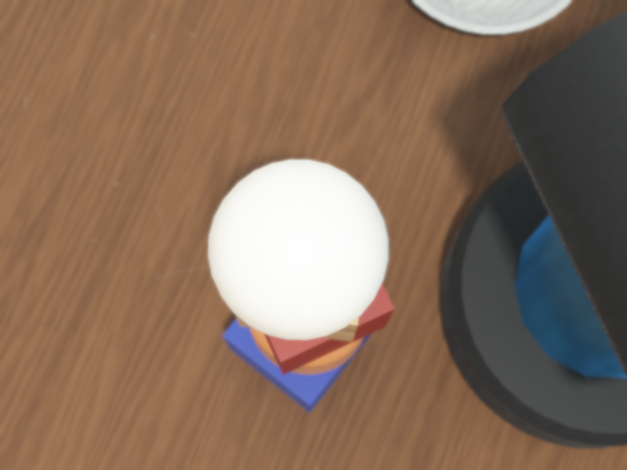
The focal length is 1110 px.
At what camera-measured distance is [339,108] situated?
0.436 m

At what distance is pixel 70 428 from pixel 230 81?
0.147m

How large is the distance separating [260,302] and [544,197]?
8.0cm

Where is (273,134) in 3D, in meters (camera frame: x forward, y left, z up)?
(0.433, 0.016, 0.039)

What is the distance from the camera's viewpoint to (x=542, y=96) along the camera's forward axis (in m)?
0.258

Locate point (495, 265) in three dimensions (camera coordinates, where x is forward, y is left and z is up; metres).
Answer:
(0.387, -0.064, -0.011)

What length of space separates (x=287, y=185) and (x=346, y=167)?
18.4 cm

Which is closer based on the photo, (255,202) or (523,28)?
(255,202)

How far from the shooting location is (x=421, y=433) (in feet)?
1.338

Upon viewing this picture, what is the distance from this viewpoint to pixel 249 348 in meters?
0.376

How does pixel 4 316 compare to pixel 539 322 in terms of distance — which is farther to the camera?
pixel 4 316

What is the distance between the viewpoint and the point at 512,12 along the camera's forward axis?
1.440 ft

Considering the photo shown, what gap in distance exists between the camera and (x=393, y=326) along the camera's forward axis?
16.41 inches

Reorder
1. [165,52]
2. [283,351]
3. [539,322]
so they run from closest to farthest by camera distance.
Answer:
[283,351], [539,322], [165,52]

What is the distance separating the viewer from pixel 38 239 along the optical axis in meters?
0.423

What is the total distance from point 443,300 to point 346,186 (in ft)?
0.528

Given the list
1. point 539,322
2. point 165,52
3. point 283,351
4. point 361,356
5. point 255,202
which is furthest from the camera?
point 165,52

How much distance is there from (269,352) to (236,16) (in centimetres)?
15.8

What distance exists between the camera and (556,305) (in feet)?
1.102

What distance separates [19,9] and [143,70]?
0.057 meters

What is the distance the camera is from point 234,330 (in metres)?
0.378

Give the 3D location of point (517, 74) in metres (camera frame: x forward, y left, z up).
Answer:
(0.440, -0.081, 0.064)
